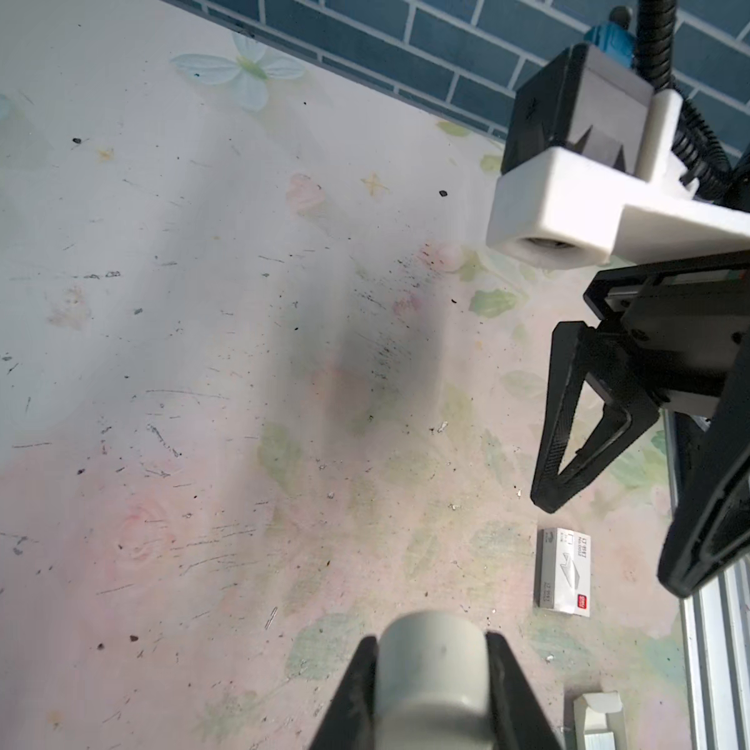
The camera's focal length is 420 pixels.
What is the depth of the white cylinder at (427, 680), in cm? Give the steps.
Real span ≈ 2.0 cm
Edge pixels: (375, 680), (489, 680)
Apparent span = 489 − 375 = 114 px
Depth = focal length × real span / apparent span = 420 × 2.0 / 114 = 7.4 cm
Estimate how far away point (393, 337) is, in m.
0.35
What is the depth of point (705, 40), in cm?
42.3
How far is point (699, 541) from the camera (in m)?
0.13
